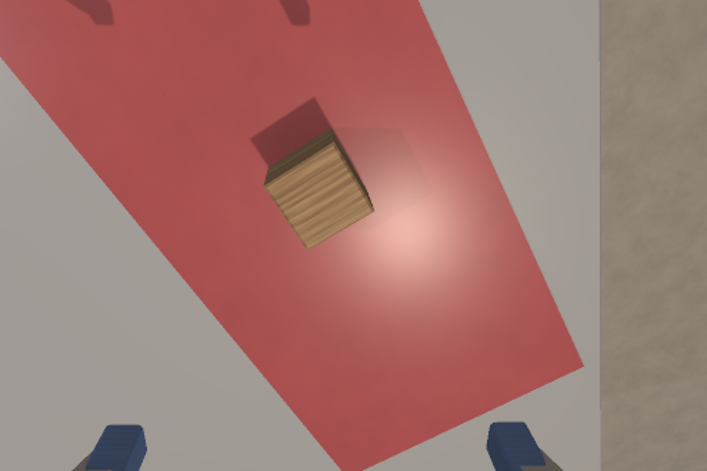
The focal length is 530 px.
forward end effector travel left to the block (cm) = 19.3
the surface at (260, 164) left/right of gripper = left
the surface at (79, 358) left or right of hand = left
